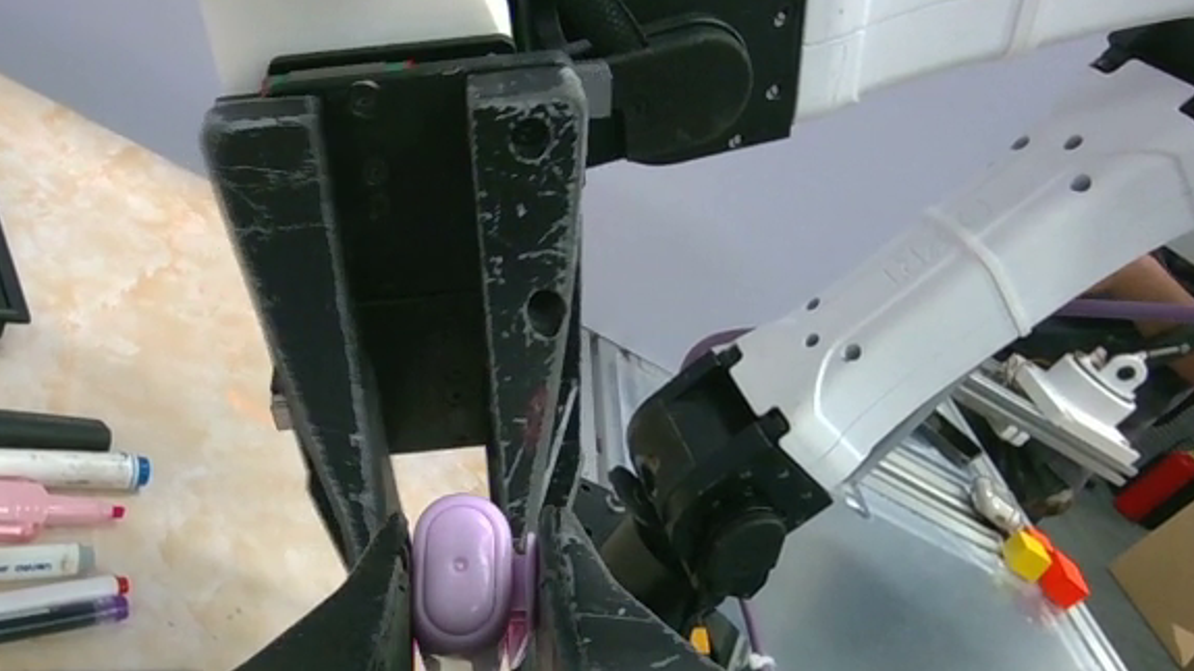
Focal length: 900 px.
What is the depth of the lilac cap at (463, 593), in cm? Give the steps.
Actual size: about 2.1 cm
Edge pixels: (463, 495), (463, 653)
Apparent size = 653 - 495 = 158 px
Depth = focal length * actual size / apparent size = 900 * 2.1 / 158 = 12.0 cm
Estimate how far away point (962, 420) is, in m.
1.087
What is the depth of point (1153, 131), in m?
0.326
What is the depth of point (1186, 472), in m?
3.853
